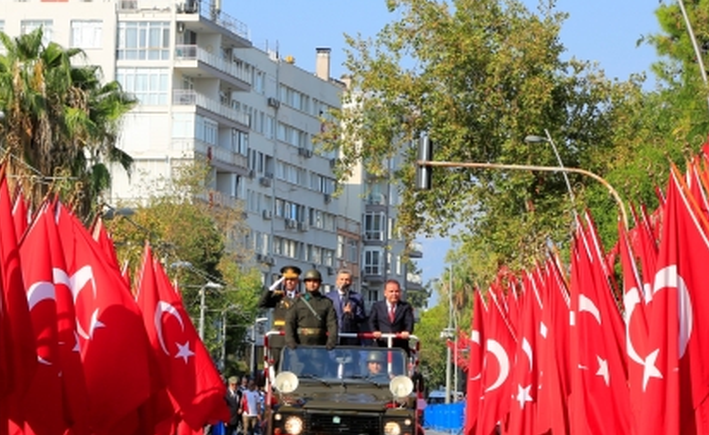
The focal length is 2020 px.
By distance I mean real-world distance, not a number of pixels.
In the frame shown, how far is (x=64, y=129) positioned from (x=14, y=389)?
26274 mm

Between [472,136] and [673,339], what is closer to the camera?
[673,339]

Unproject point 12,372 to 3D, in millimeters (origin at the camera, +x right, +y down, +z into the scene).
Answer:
(-3447, 1559, 20288)

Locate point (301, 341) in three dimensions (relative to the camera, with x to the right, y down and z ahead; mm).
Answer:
(-641, 1488, 24305)

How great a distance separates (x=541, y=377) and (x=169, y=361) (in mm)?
5788

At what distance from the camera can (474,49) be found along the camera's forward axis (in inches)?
2153

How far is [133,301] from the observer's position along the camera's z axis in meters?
26.2

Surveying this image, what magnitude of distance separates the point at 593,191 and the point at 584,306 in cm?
2842

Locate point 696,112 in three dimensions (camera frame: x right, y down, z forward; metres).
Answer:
(6.50, -1.99, 38.69)

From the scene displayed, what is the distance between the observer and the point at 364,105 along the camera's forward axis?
187 feet

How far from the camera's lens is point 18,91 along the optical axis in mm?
45154

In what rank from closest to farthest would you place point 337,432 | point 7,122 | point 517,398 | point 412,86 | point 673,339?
point 673,339 → point 337,432 → point 517,398 → point 7,122 → point 412,86

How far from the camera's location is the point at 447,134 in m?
55.4

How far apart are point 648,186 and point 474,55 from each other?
9.08m

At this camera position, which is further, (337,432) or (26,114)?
(26,114)

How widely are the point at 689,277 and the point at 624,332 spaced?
5.92m

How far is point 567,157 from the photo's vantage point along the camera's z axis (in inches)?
2210

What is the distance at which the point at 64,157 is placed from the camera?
46.4 metres

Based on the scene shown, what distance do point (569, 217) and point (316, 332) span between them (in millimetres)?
29391

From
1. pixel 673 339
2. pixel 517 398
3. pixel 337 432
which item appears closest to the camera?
pixel 673 339

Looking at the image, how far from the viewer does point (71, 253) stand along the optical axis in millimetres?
26295

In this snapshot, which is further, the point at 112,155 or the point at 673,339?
the point at 112,155

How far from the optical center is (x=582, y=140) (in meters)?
56.5
